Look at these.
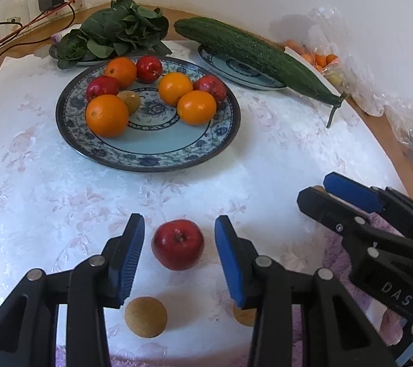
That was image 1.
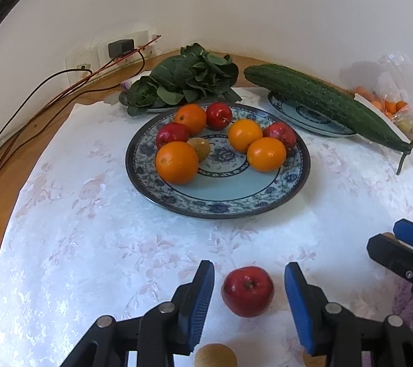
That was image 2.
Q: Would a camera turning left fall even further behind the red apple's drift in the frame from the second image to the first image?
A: No
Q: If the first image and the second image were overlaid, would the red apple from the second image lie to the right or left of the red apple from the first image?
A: Right
